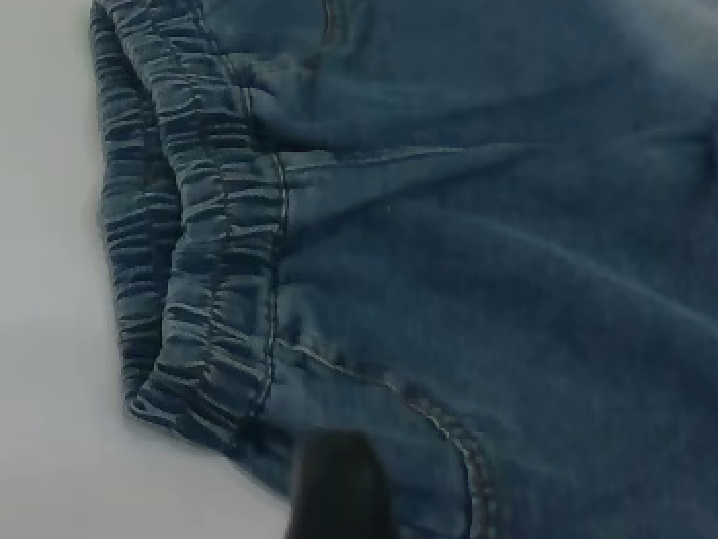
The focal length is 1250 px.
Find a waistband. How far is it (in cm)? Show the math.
Position in the image: (191, 193)
Endpoints: (103, 223), (284, 213)
Size in pixels = √((284 − 103)² + (223 − 213)²) = 181 px
Actual size ≈ 7.5 cm
Depth = focal length × actual size / size in pixels = 1250 × 7.5 / 181 = 51.8 cm
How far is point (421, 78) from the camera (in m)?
0.575
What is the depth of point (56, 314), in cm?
50.3
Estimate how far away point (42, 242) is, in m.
0.524
